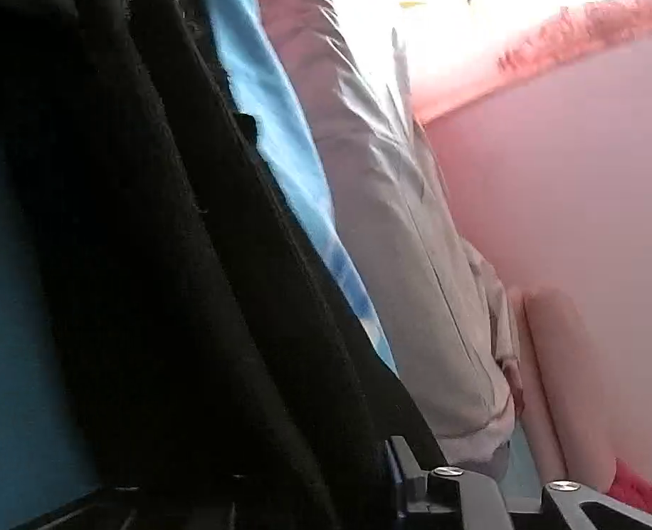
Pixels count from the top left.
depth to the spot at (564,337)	1.029 metres.
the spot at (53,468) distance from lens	0.095 metres.
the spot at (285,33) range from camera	0.790 metres.
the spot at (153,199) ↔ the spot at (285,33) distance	0.780 metres.
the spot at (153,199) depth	0.096 metres.
